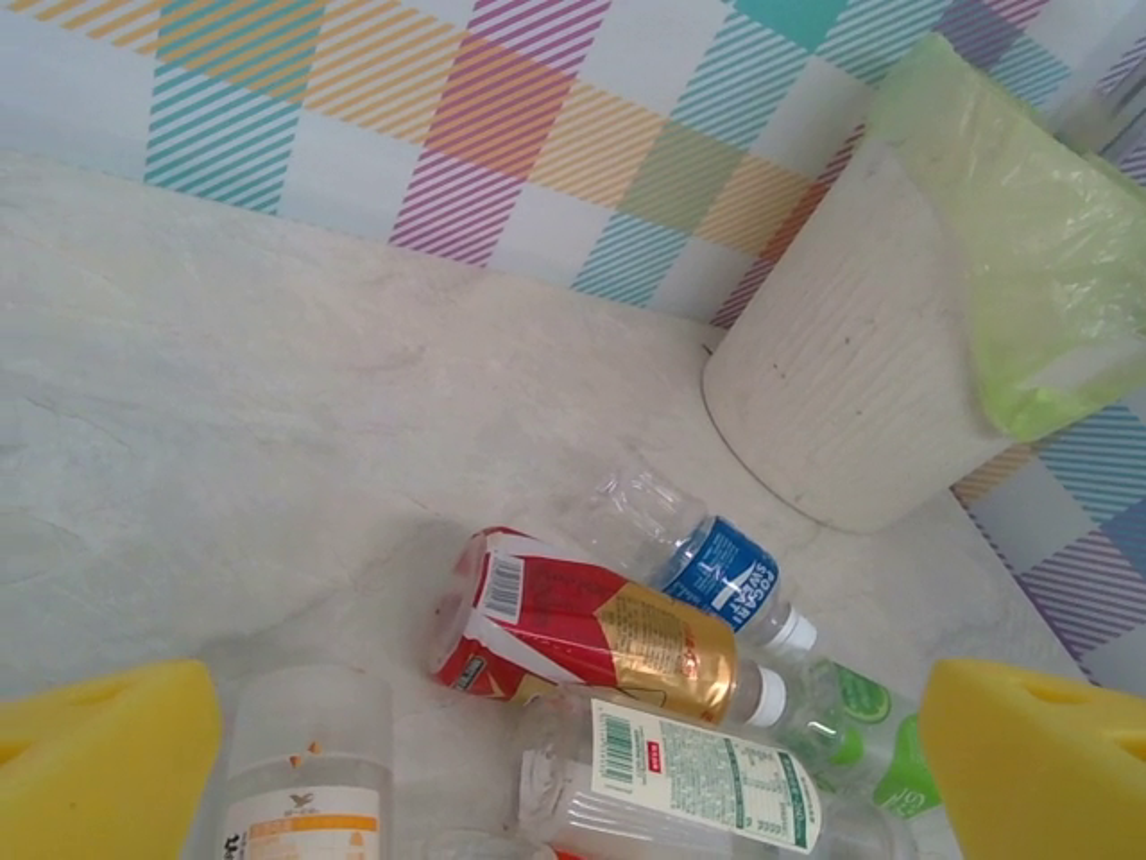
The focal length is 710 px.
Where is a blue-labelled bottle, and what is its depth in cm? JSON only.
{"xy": [647, 529], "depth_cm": 39.5}
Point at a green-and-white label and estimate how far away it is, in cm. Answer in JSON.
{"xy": [686, 771], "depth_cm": 28.3}
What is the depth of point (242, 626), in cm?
30.6
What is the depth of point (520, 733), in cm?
32.0
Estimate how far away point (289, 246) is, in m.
0.496
